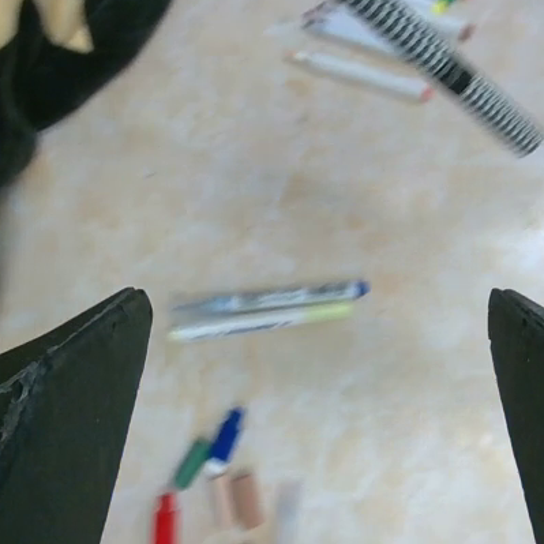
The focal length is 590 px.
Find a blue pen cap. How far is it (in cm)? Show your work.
Location: (232, 424)
Edge pixels: (216, 460), (241, 407)
Apparent size = √((241 − 216)² + (460 − 407)²) = 59 px
Real size ≈ 3.5 cm
Distance from the camera = focal length × real size / apparent size = 590 × 3.5 / 59 = 35.0 cm
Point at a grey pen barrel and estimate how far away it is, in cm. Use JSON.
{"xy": [461, 77], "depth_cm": 16.8}
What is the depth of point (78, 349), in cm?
10.6
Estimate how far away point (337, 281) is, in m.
0.403
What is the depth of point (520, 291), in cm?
39.5
